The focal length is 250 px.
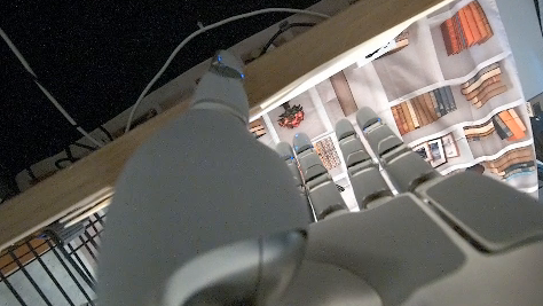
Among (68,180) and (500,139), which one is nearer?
(68,180)

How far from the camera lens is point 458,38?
0.75 m

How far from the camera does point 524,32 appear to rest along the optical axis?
4.489ft

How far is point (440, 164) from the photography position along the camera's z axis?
0.88 metres

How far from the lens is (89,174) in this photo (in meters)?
0.19

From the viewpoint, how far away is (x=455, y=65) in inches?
30.80

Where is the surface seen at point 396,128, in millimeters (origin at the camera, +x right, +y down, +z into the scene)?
(452, -79, 865)

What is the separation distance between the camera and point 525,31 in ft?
4.48

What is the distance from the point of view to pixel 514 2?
133.7 centimetres

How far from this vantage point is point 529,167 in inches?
32.27

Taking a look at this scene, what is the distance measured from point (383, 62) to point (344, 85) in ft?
0.51

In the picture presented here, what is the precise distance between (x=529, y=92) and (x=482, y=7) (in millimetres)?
1208

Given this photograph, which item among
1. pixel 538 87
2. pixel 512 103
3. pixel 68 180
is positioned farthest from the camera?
pixel 538 87

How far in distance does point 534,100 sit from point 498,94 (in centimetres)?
113.8

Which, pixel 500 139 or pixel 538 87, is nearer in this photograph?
pixel 500 139

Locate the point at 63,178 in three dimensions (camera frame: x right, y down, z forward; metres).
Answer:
(-0.138, 0.015, 0.190)

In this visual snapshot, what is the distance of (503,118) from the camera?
0.80 m

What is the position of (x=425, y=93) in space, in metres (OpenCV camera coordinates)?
(0.549, -0.195, 0.844)

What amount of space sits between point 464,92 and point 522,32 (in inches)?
45.07

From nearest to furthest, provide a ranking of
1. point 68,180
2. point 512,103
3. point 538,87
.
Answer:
point 68,180
point 512,103
point 538,87

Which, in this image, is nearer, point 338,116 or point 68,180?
point 68,180

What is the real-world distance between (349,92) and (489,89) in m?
0.47

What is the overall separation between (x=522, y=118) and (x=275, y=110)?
0.86 m
